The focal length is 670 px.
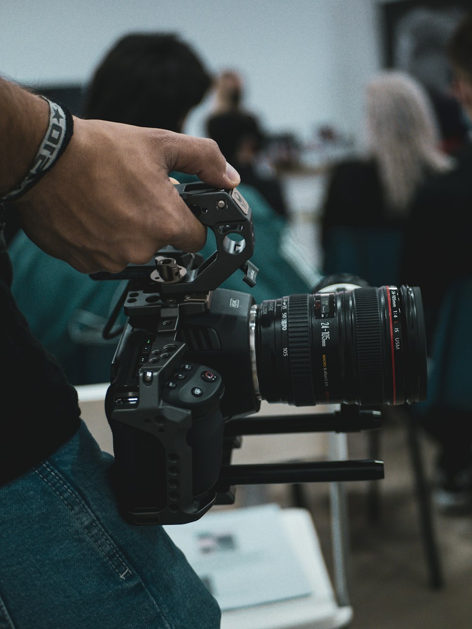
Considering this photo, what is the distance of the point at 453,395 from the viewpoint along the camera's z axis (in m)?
1.74

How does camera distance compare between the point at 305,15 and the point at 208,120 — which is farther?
the point at 305,15

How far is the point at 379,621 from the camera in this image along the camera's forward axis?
170 centimetres

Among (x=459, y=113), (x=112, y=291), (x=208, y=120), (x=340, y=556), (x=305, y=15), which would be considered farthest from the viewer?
(x=305, y=15)

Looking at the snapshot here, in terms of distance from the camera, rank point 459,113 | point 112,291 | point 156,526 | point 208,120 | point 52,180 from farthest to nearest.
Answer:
point 459,113
point 208,120
point 112,291
point 156,526
point 52,180

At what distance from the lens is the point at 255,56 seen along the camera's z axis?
12.7ft

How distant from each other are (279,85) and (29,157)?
372 cm

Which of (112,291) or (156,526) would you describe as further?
(112,291)

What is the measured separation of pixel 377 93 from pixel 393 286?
183cm

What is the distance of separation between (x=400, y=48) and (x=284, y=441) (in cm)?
359

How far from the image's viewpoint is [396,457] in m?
2.56

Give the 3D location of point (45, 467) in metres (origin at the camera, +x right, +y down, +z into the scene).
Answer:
(-0.16, 0.13, 0.58)

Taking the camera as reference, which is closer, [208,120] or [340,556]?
[340,556]

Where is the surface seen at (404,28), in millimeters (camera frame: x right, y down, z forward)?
(1007, -1710, 4023)

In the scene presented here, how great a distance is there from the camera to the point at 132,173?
56cm

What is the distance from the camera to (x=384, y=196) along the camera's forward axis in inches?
91.2

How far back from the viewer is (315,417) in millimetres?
758

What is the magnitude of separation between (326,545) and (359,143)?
2.89 metres

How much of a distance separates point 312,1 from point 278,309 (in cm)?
370

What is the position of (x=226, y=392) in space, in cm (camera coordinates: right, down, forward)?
(-1, 8, 67)

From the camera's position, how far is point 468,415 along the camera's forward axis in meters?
1.82

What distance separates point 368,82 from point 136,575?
2199mm

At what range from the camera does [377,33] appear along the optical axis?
4.13 m
